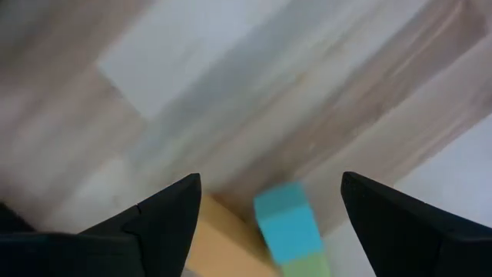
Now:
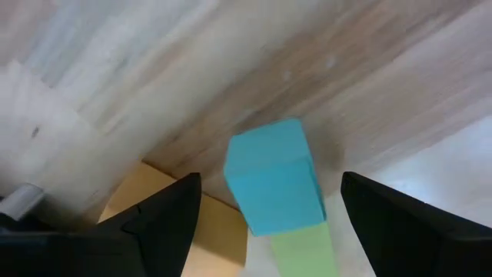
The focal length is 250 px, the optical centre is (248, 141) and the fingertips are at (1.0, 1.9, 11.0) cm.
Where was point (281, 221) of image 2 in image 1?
[296, 248]
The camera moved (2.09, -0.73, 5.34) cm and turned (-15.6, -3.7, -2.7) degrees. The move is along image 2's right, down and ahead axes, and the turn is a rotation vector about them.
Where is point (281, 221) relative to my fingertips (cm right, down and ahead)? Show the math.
Match in image 1: (296, 248)
Lens distortion: small
Without the rotation = (296, 248) rotated by (15.6, 3.7, 2.7) degrees = (306, 177)
Shift in y = 177 − 221 = -44 px
Pixels from centre = 177 − 141 = 36 px
Depth = (focal length × move down − pixels from centre × move ahead) ÷ shift = (250 × (-0.73) − 36 × 5.34) ÷ (-44) = (-182.5 − 192.24) ÷ (-44) = -374.74 ÷ (-44) = 8.5 cm
Right of the camera = (x − centre x) × depth ÷ focal length = (281 − 248) × 8.5 ÷ 250 = 1.1 cm
Down from the camera = (y − centre y) × depth ÷ focal length = (221 − 141) × 8.5 ÷ 250 = 2.7 cm
Offset = (right, down, depth) − fingertips = (1.1, 2.7, 8.5) − (1.0, 1.9, 11.0) = (0.1, 0.8, -2.5) cm
Between the fingers? maybe
